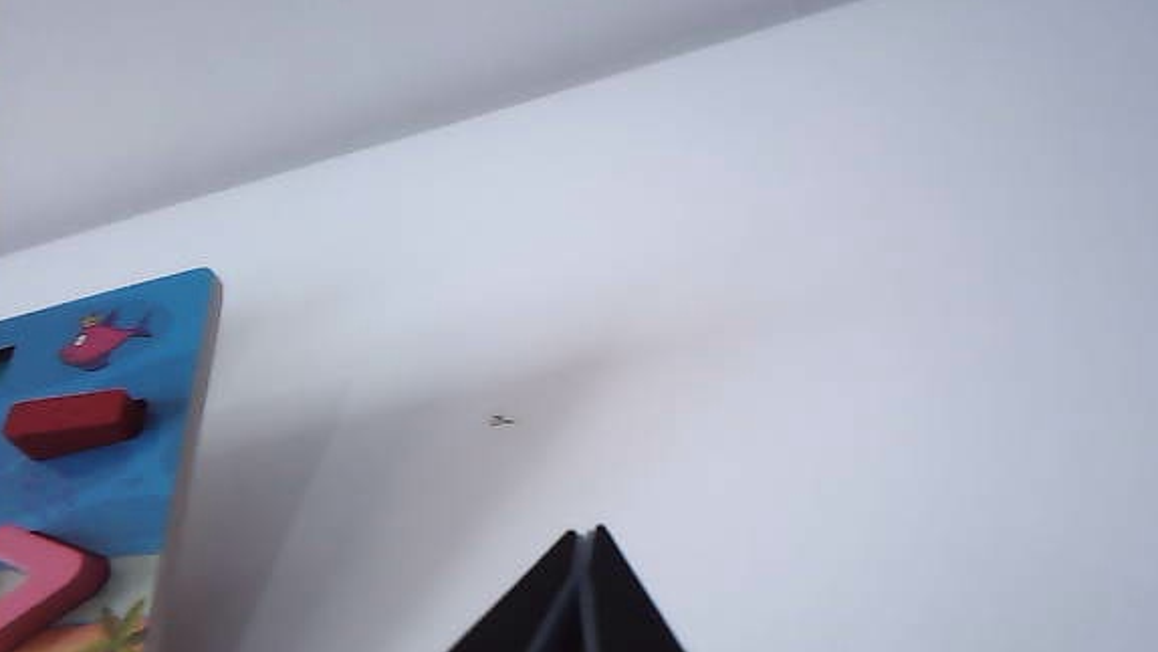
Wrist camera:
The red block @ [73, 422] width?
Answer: 0.016 metres.
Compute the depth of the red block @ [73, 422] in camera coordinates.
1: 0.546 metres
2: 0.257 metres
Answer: 2
